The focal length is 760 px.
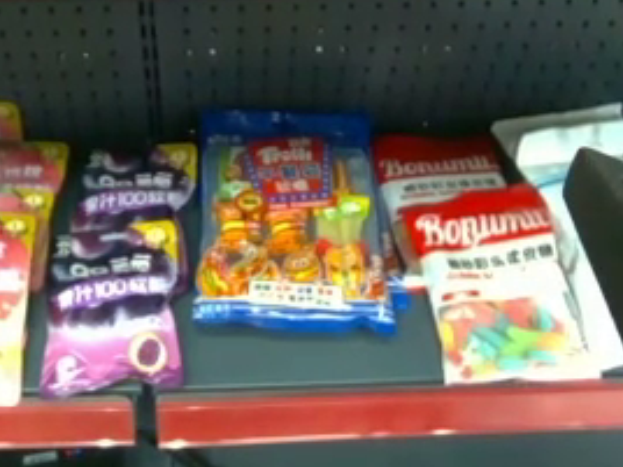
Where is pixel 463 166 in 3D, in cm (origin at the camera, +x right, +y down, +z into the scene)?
(14.0, -6.3, 72.8)

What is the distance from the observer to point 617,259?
11.9 centimetres

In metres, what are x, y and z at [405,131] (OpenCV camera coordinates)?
(0.094, -0.104, 0.791)

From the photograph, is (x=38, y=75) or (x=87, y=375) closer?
(x=87, y=375)

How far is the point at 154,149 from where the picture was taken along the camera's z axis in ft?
2.313

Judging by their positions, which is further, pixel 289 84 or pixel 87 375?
pixel 289 84

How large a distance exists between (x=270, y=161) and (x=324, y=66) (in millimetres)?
114

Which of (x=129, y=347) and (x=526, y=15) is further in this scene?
(x=526, y=15)

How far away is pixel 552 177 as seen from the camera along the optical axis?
0.700 metres

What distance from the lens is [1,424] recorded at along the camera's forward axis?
21.77 inches

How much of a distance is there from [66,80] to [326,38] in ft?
0.814

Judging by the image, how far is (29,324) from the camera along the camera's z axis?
593 millimetres

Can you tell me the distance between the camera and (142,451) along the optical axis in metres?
0.916

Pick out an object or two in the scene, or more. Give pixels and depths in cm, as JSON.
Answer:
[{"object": "low shelf", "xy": [410, 407], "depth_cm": 60.4}, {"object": "snack bags", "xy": [277, 217], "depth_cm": 65.3}]

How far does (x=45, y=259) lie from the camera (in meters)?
0.630

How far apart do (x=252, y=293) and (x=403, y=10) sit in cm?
29.9

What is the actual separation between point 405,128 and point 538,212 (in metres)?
0.176

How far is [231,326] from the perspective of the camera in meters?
0.613
